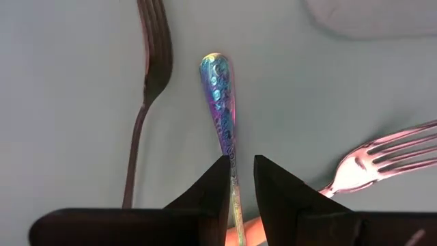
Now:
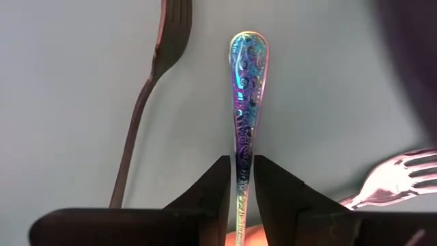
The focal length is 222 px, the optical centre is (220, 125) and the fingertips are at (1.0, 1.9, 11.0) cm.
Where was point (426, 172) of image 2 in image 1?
[388, 157]
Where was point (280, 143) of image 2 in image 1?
[259, 144]
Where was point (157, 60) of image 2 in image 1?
[147, 90]
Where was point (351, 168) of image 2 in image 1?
[322, 160]
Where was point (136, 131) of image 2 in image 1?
[137, 149]
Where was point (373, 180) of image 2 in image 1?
[343, 169]
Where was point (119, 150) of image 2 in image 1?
[124, 165]
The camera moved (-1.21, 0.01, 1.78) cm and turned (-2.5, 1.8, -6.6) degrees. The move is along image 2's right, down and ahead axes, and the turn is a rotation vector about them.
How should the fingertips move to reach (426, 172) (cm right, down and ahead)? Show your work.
Same point in image 1: (388, 157)
Lens distortion: small
With the camera's turn undone = (388, 157) rotated by (2.5, -1.8, 6.6) degrees = (372, 165)
Parallax in x = 372 - 426 = -54 px
Pixels from centre = 372 - 220 = 152 px
Depth = (focal length * move right - pixels from centre * move ahead) / parallax = (222 * (-1.21) - 152 * 1.78) / (-54) = (-268.62 - 270.56) / (-54) = -539.18 / (-54) = 10.0 cm
Right of the camera = (x - centre x) * depth / focal length = (426 - 220) * 10.0 / 222 = 9.3 cm
Down from the camera = (y - centre y) * depth / focal length = (172 - 125) * 10.0 / 222 = 2.1 cm
Offset = (right, down, depth) - fingertips = (9.3, 2.1, 10.0) - (1.0, 1.9, 11.0) = (8.3, 0.2, -1.0) cm
Between the fingers? no
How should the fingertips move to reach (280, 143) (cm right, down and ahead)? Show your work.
Same point in image 1: (259, 144)
Lens distortion: small
With the camera's turn undone = (259, 144) rotated by (2.5, -1.8, 6.6) degrees = (250, 138)
Parallax in x = 250 - 280 = -30 px
Pixels from centre = 250 - 220 = 30 px
Depth = (focal length * move right - pixels from centre * move ahead) / parallax = (222 * (-1.21) - 30 * 1.78) / (-30) = (-268.62 - 53.4) / (-30) = -322.02 / (-30) = 10.7 cm
Right of the camera = (x - centre x) * depth / focal length = (280 - 220) * 10.7 / 222 = 2.9 cm
Down from the camera = (y - centre y) * depth / focal length = (143 - 125) * 10.7 / 222 = 0.9 cm
Offset = (right, down, depth) - fingertips = (2.9, 0.9, 10.7) - (1.0, 1.9, 11.0) = (1.9, -1.0, -0.3) cm
Between the fingers? maybe
